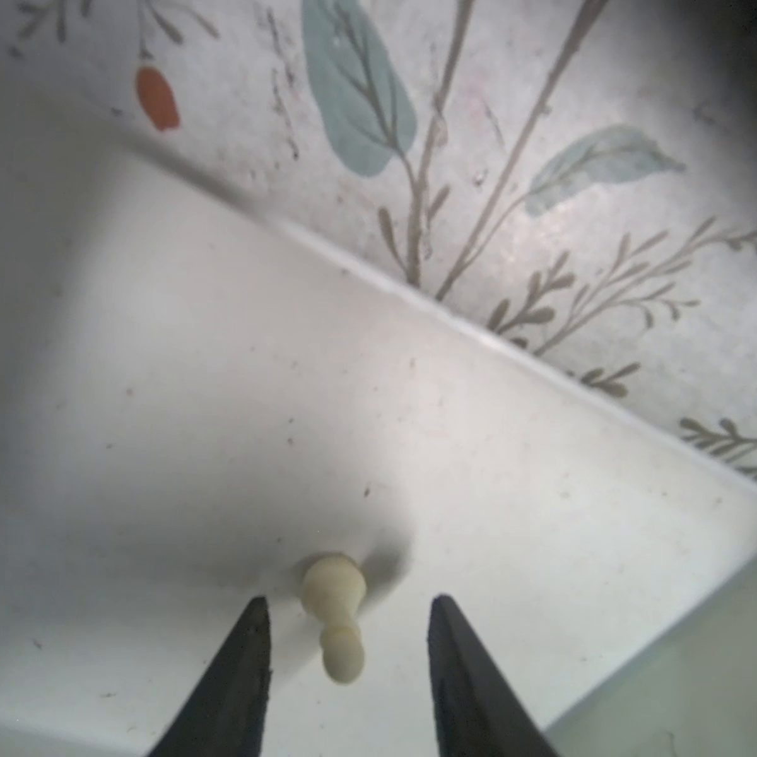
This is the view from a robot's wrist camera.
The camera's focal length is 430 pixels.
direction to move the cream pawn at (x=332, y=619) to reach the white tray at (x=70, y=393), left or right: left
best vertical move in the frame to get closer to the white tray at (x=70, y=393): up
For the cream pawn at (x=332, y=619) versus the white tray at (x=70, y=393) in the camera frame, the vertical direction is down.
